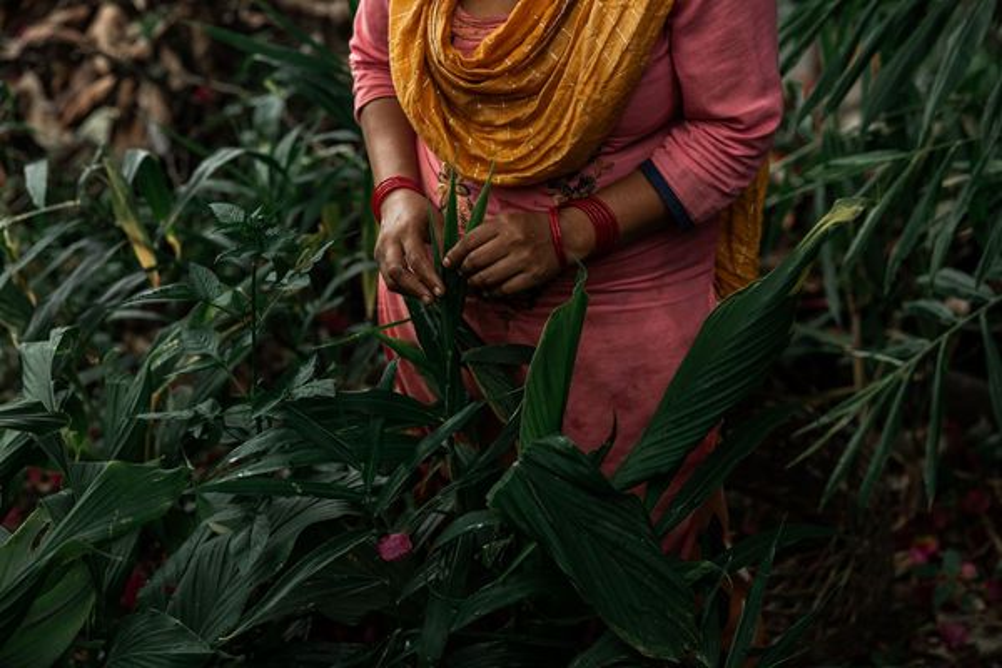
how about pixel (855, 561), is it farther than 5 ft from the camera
yep
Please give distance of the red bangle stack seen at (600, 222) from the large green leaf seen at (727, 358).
0.8 ft
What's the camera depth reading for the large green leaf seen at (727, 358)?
7.1 ft
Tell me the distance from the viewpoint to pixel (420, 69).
7.6 ft
